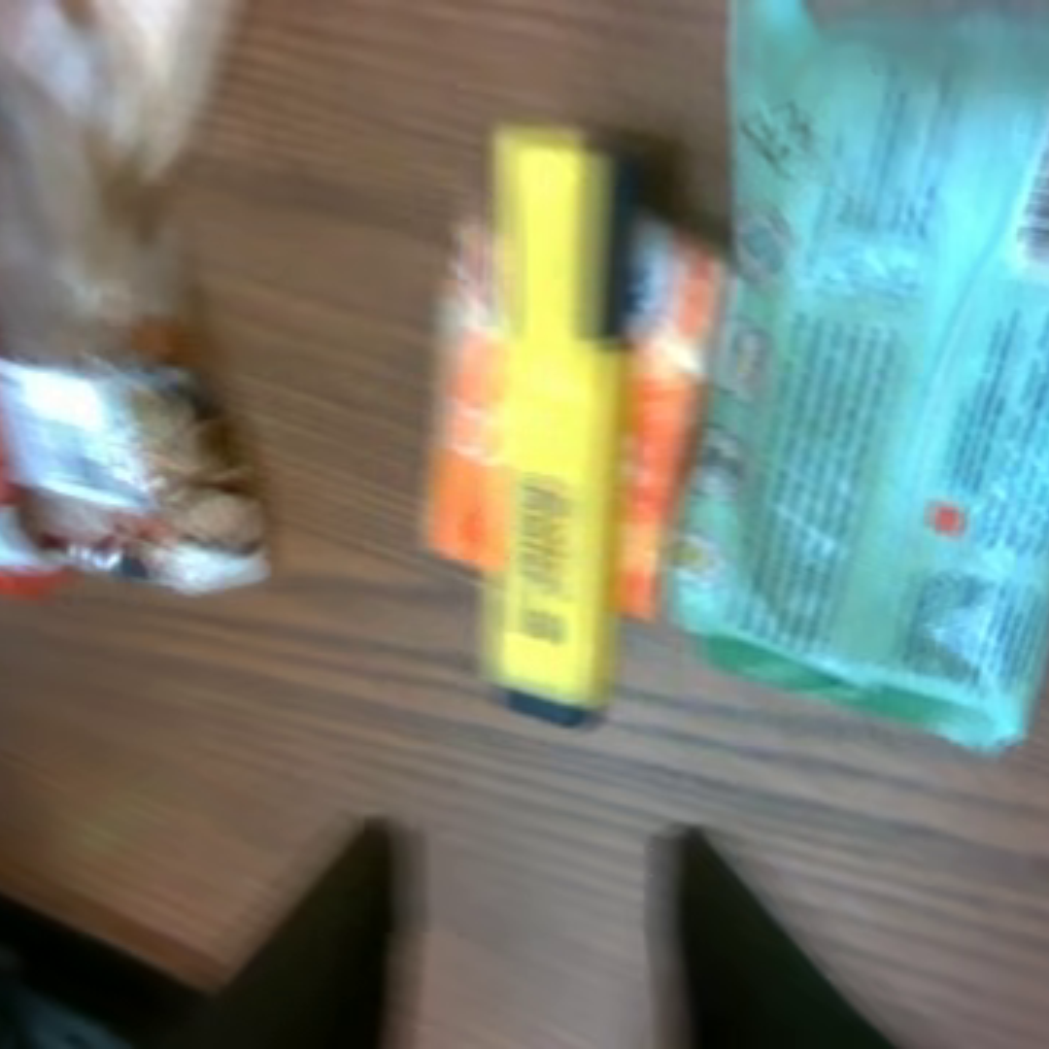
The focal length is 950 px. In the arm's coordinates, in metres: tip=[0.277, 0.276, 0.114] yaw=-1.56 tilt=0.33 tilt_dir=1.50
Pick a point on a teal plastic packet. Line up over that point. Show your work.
Teal plastic packet: at (989, 147)
Where the gripper would land: (708, 522)
Error right in the image ≈ 0.039 m
Error up in the image ≈ 0.066 m
Image right, in the arm's axes = (cos(yaw), sin(yaw)) = (cos(-1.56), sin(-1.56)) = (0.011, -1.000)
Image up, in the arm's axes = (-sin(yaw), cos(yaw)) = (1.000, 0.011)
Move = error right × image right + error up × image up = 0.039 × (0.011, -1.000) + 0.066 × (1.000, 0.011) = (0.066, -0.038) m
New position = tip + move = (0.277, 0.276) + (0.066, -0.038) = (0.343, 0.238) m
Distance to move = √(0.066² + (-0.038)²) = 0.076 m
Lined up before the move (within 0.02 m)? 0.076 ≥ 0.02, so no
